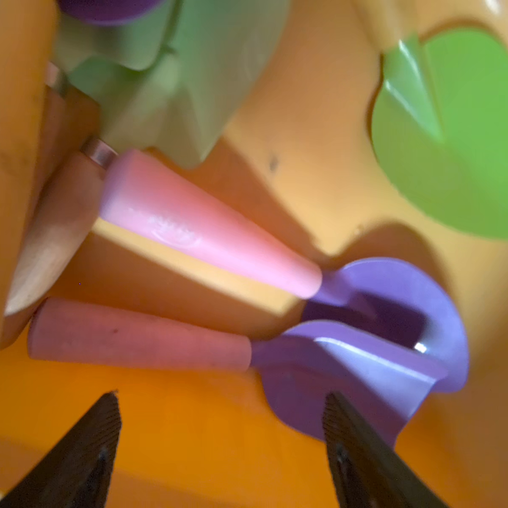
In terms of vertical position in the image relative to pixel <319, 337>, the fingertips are further down.
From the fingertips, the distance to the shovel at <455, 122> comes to 15.4 cm.
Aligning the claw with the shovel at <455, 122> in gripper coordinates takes 10.8 cm right and 7.6 cm up.
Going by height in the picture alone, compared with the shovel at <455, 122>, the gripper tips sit lower.
